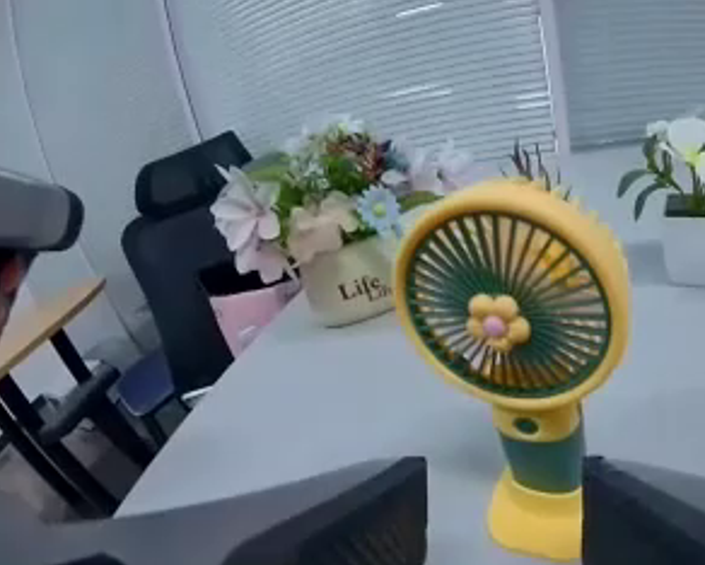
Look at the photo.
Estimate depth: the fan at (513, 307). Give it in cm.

9.5 cm

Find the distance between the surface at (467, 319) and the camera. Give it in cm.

11.4 cm

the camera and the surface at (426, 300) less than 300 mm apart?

yes

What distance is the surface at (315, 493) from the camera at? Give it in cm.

8.7 cm

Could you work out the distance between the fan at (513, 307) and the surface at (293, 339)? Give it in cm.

32.9 cm

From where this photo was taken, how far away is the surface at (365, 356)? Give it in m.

0.323 m

